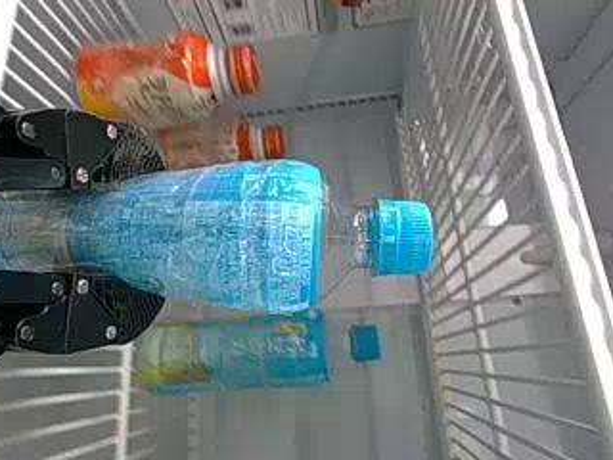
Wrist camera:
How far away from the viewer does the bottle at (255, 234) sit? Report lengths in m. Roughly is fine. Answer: about 0.14 m
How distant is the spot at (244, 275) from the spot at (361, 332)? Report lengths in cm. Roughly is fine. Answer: about 23 cm
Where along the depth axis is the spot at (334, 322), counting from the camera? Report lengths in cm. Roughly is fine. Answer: about 51 cm
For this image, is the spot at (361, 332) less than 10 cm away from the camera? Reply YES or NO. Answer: NO
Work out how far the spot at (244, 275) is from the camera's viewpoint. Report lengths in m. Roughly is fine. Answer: about 0.14 m
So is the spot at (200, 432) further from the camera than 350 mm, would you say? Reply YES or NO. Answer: YES
